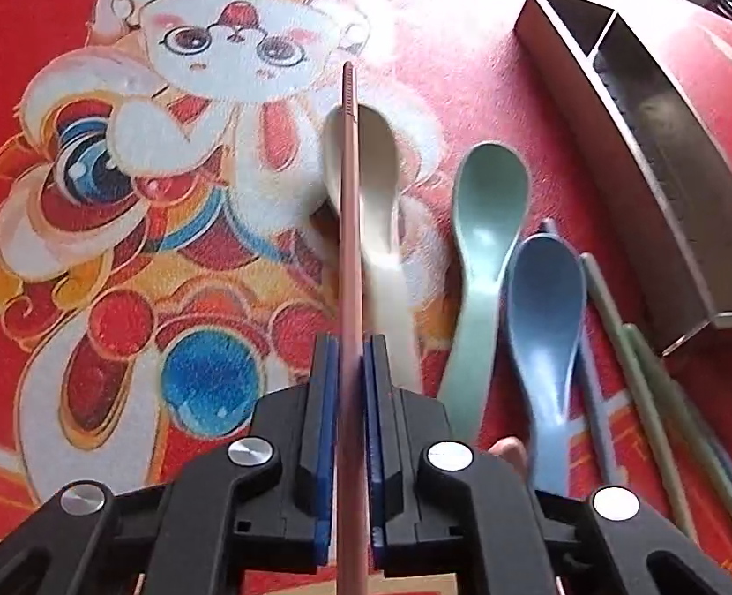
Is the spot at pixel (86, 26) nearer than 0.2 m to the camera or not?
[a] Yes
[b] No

[b]

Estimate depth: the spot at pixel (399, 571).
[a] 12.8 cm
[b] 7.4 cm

[b]

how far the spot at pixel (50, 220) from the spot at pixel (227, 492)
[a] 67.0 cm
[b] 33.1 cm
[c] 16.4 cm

[c]

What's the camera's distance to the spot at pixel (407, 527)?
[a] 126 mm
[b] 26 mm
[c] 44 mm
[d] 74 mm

[d]

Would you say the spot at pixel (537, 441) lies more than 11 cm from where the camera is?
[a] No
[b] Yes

[b]

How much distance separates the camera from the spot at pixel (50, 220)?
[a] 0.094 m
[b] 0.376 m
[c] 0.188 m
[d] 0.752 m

[c]

